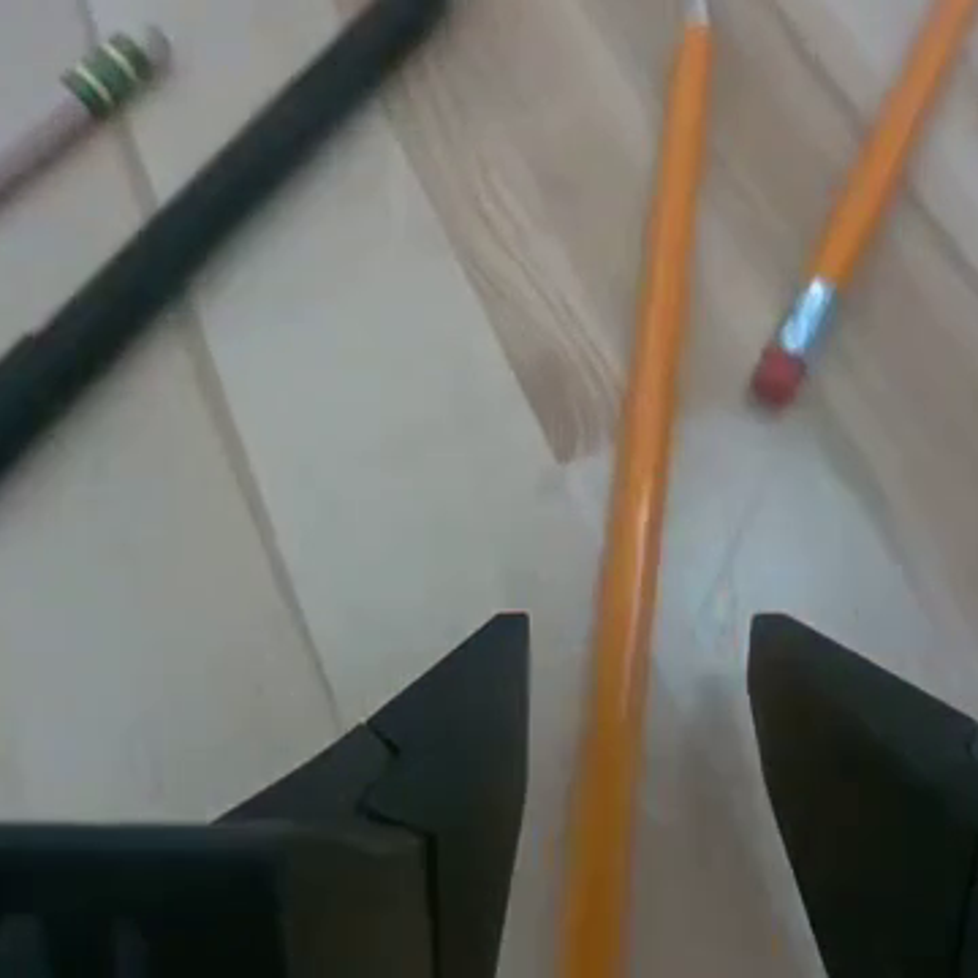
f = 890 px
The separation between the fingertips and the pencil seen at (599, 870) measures 30 mm.
